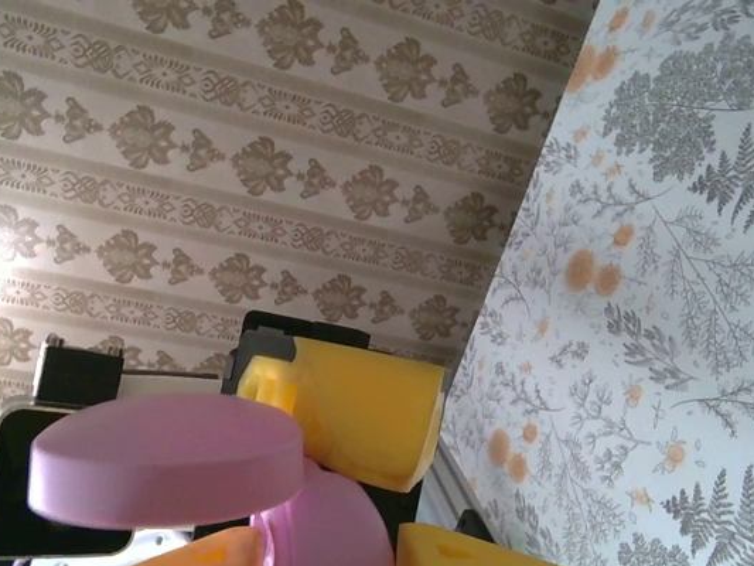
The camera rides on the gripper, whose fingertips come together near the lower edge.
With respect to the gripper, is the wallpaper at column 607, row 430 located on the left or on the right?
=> Right.
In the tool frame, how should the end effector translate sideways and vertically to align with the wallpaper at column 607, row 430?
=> 23.1 cm to the right, 18.4 cm down.
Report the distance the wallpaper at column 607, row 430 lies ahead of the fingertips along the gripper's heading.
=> 30.1 cm.
